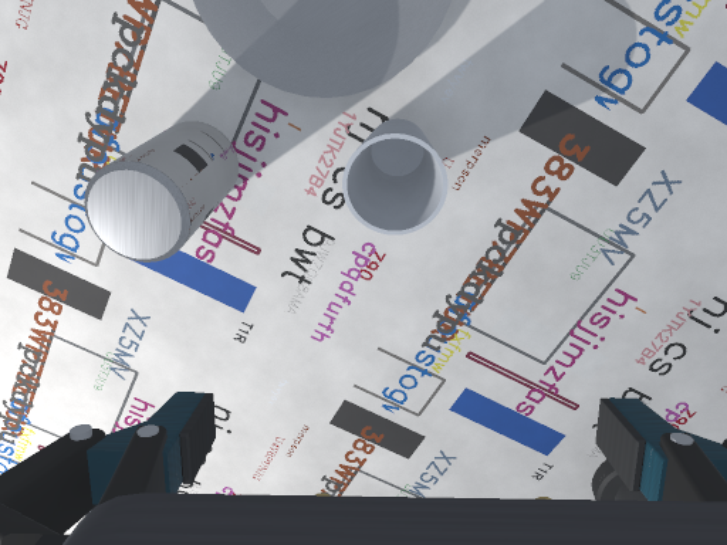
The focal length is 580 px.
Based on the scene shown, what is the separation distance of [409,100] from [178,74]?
0.570ft

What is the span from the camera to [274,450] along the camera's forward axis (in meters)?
0.59

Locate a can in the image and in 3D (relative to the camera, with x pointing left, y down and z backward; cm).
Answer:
(161, 190), at (12.0, -4.9, -34.6)

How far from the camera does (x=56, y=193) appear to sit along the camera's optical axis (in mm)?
485

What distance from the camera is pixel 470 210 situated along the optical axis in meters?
0.47

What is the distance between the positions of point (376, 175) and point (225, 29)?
0.15 metres

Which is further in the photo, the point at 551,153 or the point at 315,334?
the point at 315,334

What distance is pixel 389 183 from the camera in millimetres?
440

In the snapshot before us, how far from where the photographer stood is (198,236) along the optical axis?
49.3 centimetres

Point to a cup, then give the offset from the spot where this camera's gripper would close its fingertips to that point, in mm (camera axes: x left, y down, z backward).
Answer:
[395,179], offset (-13, -111, -291)

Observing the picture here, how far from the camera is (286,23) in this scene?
0.41 metres

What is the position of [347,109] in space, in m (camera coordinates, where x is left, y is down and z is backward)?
(0.012, -0.122, -0.437)

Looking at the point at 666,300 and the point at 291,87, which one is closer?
the point at 291,87

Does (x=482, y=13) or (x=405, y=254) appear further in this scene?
(x=405, y=254)

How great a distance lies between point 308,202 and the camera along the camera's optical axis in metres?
0.47

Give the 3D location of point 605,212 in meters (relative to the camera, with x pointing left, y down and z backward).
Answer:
(-0.190, -0.047, -0.458)

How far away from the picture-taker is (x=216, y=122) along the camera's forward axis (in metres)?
0.45

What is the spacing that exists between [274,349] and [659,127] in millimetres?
366

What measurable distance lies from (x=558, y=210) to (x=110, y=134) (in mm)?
359
